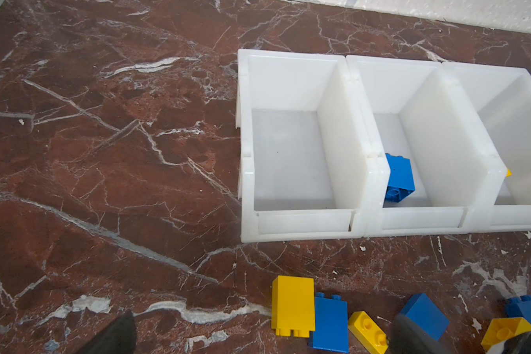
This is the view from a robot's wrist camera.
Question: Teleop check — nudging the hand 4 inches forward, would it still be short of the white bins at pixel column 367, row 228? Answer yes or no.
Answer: yes

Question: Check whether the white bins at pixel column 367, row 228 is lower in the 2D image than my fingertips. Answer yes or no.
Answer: no

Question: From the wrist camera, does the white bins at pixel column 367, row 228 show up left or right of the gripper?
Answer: right

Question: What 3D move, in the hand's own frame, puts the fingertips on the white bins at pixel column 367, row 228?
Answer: 4.0 inches to the right / 2.5 inches down / 5.7 inches forward

